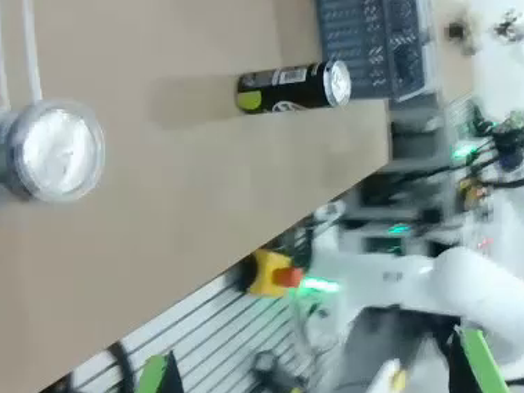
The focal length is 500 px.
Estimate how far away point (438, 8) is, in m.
2.32
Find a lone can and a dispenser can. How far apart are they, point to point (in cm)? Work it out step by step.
Lone can: at (295, 86), depth ≈ 59.7 cm
Dispenser can: at (47, 150), depth ≈ 24.3 cm
Offset in the image plane ≈ 17.0 cm
Depth offset = 59.7 − 24.3 = 35.4 cm
Distance = √(offset in the image plane² + depth offset²) = √(17.0² + 35.4²) = 39.3 cm
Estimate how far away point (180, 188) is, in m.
0.55
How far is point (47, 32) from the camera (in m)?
0.39
